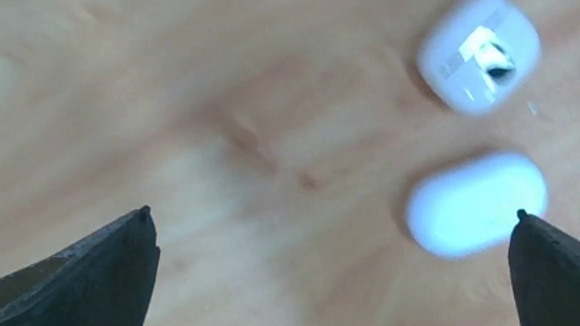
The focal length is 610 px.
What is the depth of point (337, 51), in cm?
29.6
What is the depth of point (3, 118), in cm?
29.3
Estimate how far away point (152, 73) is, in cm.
29.3
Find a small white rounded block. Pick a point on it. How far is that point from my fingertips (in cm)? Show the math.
Where the fingertips would meet: pixel (333, 223), depth ≈ 14.9 cm
Small white rounded block: pixel (466, 201), depth ≈ 28.7 cm
Ahead = object depth - fingertip depth = 28.7 - 14.9 = 13.8 cm
Right of the fingertips ≈ 6.1 cm
Down from the fingertips ≈ 0.6 cm
Straight-line distance = sqrt(ahead^2 + right^2 + down^2) = sqrt(13.8^2 + 6.1^2 + 0.6^2) = 15.1 cm
